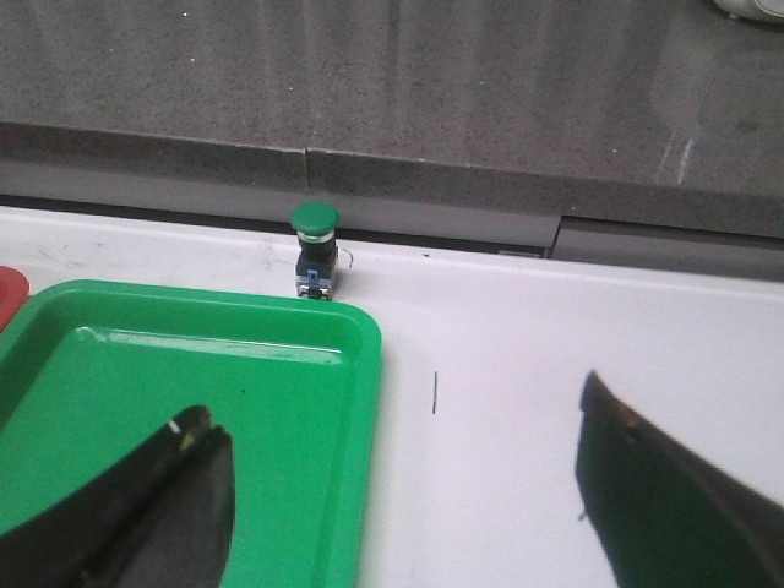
Q: Does the right half of the photo contain more or less of the green tray located at [104, 358] than the left half?
A: Less
Q: In the camera image, which way should you move to go from the red button located at [20, 290] toward the green button located at [314, 219], right or left?
A: Right
Q: A bar sliding in from the right side of the image would reach which one last, the green button located at [314, 219] or the red button located at [20, 290]?
A: The red button
